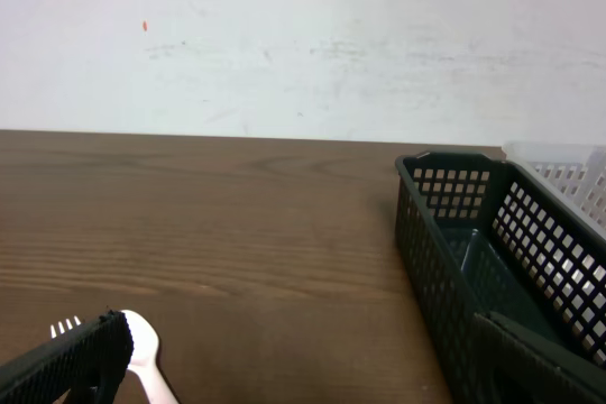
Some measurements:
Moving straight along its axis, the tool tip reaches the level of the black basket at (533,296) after 18.2 centimetres.
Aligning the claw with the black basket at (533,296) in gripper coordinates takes 21.2 centimetres right and 14.5 centimetres down.
